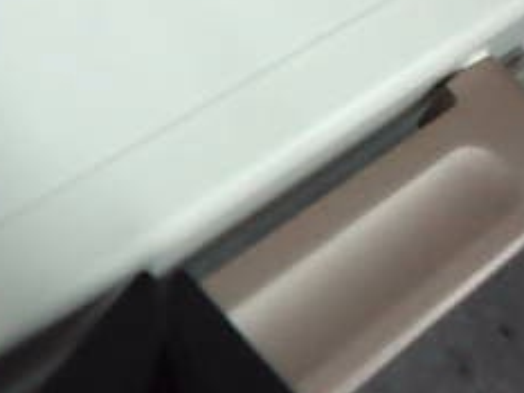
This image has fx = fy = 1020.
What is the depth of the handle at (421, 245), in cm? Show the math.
Physical span ≈ 2.2 cm
Edges: (360, 173), (463, 295)
Apparent span = √((463 − 360)² + (295 − 173)²) = 160 px
Depth = focal length × physical span / apparent span = 1020 × 2.2 / 160 = 14.0 cm
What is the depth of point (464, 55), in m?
0.154
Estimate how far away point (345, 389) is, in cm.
13.0
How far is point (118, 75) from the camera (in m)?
0.134
